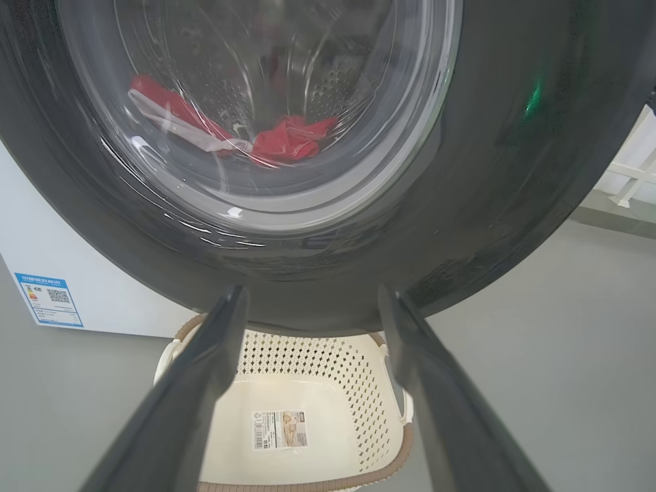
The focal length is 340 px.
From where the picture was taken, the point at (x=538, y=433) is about 56.5 centimetres away.
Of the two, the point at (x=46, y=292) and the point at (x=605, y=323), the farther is the point at (x=605, y=323).
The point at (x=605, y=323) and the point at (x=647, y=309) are 20.5 centimetres apart.
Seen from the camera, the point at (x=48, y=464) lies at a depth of 37.0 centimetres.
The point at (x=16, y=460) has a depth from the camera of 36.3 centimetres.
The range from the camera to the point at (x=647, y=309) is 91.6 centimetres.
